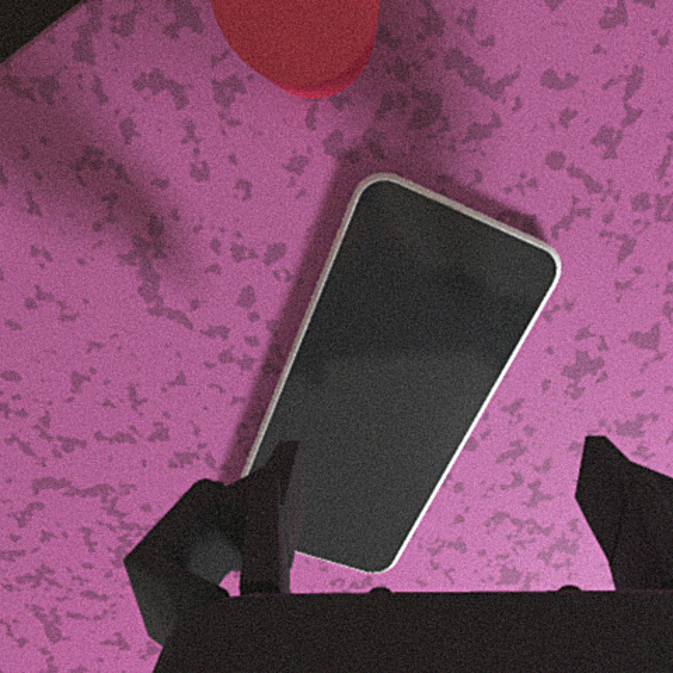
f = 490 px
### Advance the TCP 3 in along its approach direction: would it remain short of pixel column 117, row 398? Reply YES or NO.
NO

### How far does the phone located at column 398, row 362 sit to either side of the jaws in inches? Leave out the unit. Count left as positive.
0.4

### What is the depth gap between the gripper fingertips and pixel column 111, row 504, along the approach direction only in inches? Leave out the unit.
1.6

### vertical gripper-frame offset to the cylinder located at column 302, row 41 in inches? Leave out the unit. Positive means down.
-4.4

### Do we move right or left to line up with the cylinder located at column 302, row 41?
left

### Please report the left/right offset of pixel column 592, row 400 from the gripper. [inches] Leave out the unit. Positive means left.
-2.6

